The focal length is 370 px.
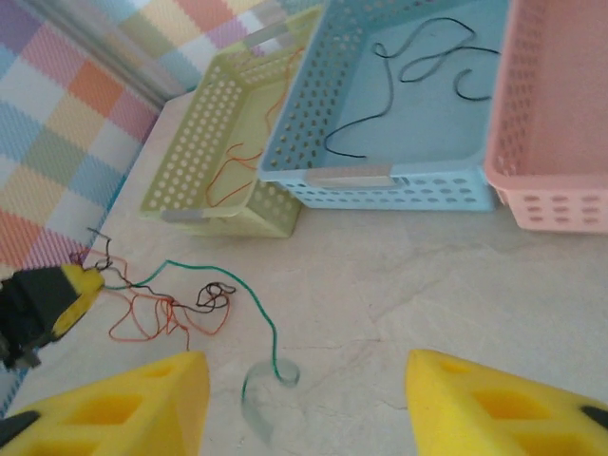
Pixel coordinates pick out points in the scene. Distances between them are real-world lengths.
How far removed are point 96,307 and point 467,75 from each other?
0.616m

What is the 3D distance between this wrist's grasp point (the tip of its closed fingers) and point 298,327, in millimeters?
270

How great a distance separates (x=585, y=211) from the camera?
22.4cm

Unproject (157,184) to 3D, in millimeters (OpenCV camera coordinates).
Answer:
(-190, -60, 498)

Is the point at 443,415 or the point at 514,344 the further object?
the point at 514,344

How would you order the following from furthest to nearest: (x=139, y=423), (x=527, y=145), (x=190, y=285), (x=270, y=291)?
(x=190, y=285) > (x=270, y=291) > (x=527, y=145) > (x=139, y=423)

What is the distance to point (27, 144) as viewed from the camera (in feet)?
2.252

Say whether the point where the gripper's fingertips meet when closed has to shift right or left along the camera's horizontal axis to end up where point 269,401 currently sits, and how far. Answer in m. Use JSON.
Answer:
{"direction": "left", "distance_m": 0.029}

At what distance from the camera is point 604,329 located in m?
0.226

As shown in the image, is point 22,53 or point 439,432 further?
point 22,53

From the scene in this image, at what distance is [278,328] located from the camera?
370 mm

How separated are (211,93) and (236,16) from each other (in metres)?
0.157

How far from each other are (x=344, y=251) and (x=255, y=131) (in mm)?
275

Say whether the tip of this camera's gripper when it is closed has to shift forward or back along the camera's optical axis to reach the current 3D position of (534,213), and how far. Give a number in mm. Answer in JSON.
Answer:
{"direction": "forward", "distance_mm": 154}

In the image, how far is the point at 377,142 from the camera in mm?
402

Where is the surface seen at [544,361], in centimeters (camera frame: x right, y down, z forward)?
(15.7, 8.4, 23.6)

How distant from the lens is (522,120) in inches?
10.99

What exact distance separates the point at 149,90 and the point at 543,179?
33.73 inches

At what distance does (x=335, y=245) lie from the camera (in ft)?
1.234

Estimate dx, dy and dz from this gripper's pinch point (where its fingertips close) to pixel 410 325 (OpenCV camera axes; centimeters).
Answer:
(8.7, 4.1, 20.3)

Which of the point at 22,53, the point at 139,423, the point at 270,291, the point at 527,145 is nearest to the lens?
the point at 139,423

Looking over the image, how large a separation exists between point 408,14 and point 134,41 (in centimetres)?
55.9

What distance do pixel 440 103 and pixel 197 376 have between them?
37.2cm

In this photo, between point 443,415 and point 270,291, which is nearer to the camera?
point 443,415

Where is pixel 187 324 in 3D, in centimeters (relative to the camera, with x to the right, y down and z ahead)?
(-13.6, 11.5, 45.2)

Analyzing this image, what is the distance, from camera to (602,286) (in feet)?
0.776

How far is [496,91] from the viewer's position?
24.7 centimetres
